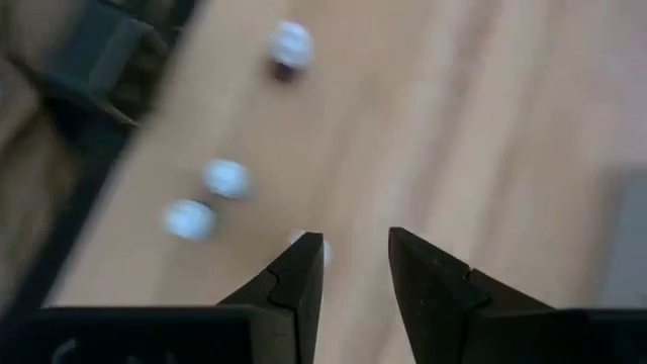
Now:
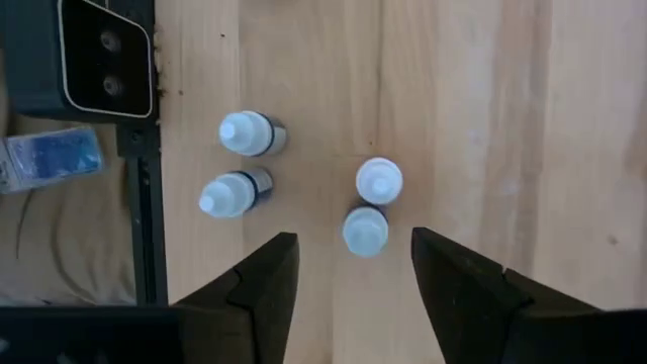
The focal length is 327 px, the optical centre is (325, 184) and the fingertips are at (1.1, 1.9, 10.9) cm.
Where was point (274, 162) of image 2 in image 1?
[226, 206]
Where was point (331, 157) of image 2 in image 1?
[276, 219]
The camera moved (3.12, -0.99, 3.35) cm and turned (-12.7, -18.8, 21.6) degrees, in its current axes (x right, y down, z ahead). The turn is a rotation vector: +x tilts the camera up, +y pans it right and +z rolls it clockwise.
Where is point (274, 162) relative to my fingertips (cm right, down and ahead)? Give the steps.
In image 1: (226, 206)
Lens distortion: small
Without the rotation = (226, 206) rotated by (12.7, 18.8, -21.6) degrees = (335, 149)
Parallax in x = 335 − 274 = 61 px
Pixels from centre = 335 − 325 = 10 px
Depth = (focal length × move right − pixels from centre × move ahead) ÷ parallax = (327 × 3.12 − 10 × 3.35) ÷ 61 = (1020.24 − 33.5) ÷ 61 = 986.74 ÷ 61 = 16.2 cm
Right of the camera = (x − centre x) × depth ÷ focal length = (274 − 325) × 16.2 ÷ 327 = -2.5 cm
Down from the camera = (y − centre y) × depth ÷ focal length = (162 − 184) × 16.2 ÷ 327 = -1.1 cm
Offset = (right, down, depth) − fingertips = (-2.5, -1.1, 16.2) − (1.1, 1.9, 10.9) = (-3.6, -3.0, 5.3) cm
Between the fingers? no
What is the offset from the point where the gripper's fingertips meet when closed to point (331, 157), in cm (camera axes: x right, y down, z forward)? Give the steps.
In image 1: (276, 219)
Lens distortion: small
Without the rotation = (276, 219) rotated by (12.7, 18.8, -21.6) degrees = (385, 143)
Parallax in x = 385 − 331 = 54 px
Pixels from centre = 385 − 325 = 60 px
Depth = (focal length × move right − pixels from centre × move ahead) ÷ parallax = (327 × 3.12 − 60 × 3.35) ÷ 54 = (1020.24 − 201) ÷ 54 = 819.24 ÷ 54 = 15.2 cm
Right of the camera = (x − centre x) × depth ÷ focal length = (331 − 325) × 15.2 ÷ 327 = 0.3 cm
Down from the camera = (y − centre y) × depth ÷ focal length = (157 − 184) × 15.2 ÷ 327 = -1.3 cm
Offset = (right, down, depth) − fingertips = (0.3, -1.3, 15.2) − (1.1, 1.9, 10.9) = (-0.8, -3.2, 4.3) cm
Between the fingers? no
